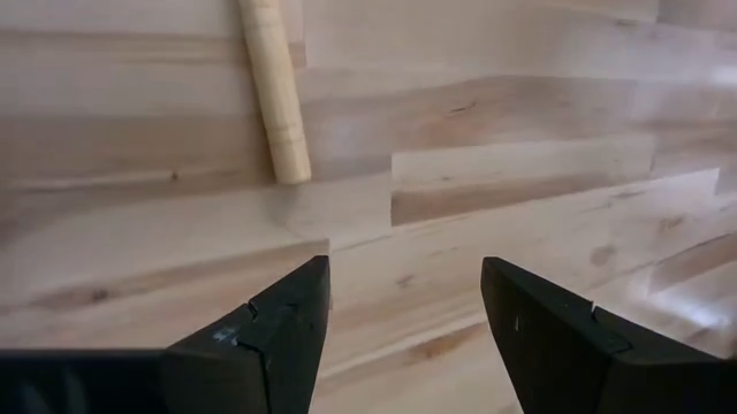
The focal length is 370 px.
Which is the far one, the spot at pixel (x=85, y=173) or the spot at pixel (x=314, y=52)?
Answer: The spot at pixel (x=314, y=52)
Which is the far one, the spot at pixel (x=423, y=231) or the spot at pixel (x=101, y=40)?
Answer: The spot at pixel (x=423, y=231)
Which is the far one, the spot at pixel (x=412, y=365) or the spot at pixel (x=22, y=74)?
Answer: The spot at pixel (x=412, y=365)
Estimate how far from the lens the spot at pixel (x=711, y=67) is. Give it in inches.
Answer: Approx. 14.4 in
need distance the spot at pixel (x=711, y=67) to the spot at pixel (x=412, y=365)
Give it in inches.
Answer: Approx. 16.2 in
What's the distance between the spot at pixel (x=423, y=231) and the spot at pixel (x=101, y=40), in inches?
Answer: Approx. 7.4 in
Could you tell me how far apart the spot at pixel (x=314, y=52) and the spot at pixel (x=22, y=74) really are, in inches?
Answer: Approx. 4.5 in
